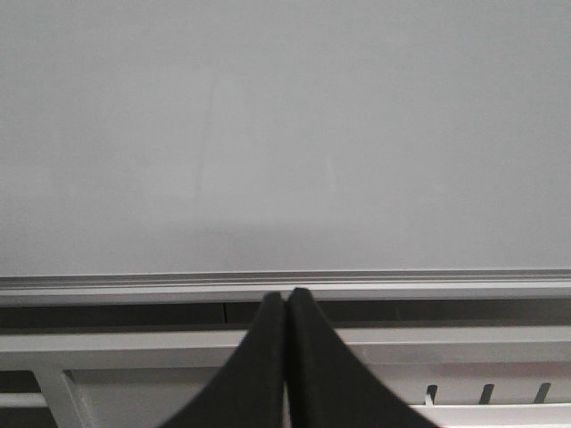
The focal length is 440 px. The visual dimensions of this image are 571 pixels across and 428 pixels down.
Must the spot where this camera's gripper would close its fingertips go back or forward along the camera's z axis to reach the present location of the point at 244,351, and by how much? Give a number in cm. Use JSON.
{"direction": "back", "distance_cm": 3.4}

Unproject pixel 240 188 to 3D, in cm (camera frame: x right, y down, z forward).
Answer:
(-2.8, -0.9, 25.1)

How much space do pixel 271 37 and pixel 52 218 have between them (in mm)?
161

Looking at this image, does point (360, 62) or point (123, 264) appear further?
point (123, 264)

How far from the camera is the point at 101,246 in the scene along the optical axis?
0.263 metres

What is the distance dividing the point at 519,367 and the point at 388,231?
15.8 centimetres

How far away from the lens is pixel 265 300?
106 millimetres

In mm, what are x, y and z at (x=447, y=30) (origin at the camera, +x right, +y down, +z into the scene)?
(78, -86, 217)

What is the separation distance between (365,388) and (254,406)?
18 millimetres

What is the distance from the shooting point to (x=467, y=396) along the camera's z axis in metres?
0.322

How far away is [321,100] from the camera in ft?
0.753

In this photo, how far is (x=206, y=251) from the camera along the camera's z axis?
27.0cm

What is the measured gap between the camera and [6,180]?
24.0 centimetres

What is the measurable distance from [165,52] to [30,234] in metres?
0.135

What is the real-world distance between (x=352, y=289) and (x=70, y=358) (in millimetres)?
196

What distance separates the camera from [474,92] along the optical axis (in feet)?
0.762

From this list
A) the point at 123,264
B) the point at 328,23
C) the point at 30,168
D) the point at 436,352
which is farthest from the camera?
the point at 436,352

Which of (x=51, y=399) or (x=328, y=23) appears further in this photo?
(x=51, y=399)

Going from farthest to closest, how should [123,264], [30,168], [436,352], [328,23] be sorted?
[436,352] → [123,264] → [30,168] → [328,23]

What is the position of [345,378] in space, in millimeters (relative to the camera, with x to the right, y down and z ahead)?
(9, 29, 73)

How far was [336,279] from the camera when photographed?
0.291 m

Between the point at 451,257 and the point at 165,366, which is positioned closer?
the point at 451,257

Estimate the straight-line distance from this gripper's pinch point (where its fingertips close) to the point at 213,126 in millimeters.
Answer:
143

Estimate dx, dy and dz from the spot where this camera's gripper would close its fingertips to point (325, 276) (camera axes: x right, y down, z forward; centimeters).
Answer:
(2.3, 1.6, 17.1)

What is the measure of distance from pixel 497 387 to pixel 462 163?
180mm

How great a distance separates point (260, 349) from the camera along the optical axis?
0.273 feet

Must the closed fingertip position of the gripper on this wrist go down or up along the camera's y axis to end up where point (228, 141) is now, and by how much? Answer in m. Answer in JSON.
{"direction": "up", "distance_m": 0.066}
